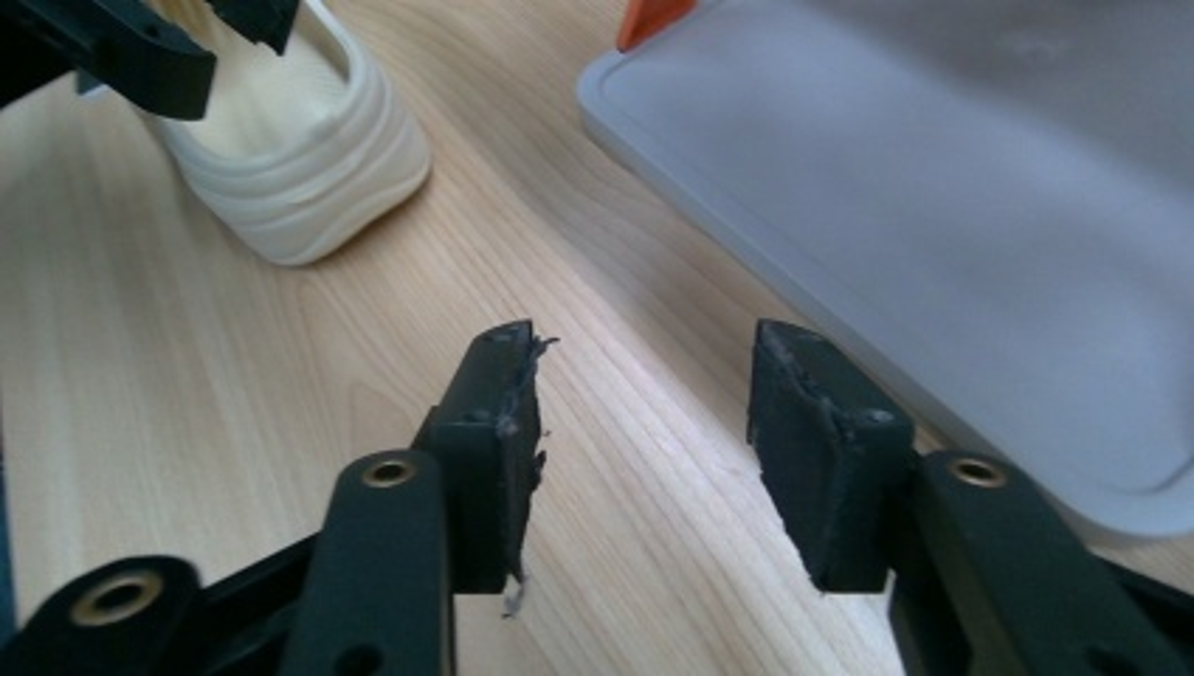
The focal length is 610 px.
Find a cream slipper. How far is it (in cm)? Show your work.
Position in the image: (305, 156)
Endpoints: (183, 171), (358, 44)
Apparent span = √((358 - 183)² + (171 - 44)²) = 216 px
Physical span ≈ 7.9 cm
Distance = focal length · physical span / apparent span = 610 · 7.9 / 216 = 22.3 cm
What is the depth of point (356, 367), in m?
0.217
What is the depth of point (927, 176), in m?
0.200
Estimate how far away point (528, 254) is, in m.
0.228
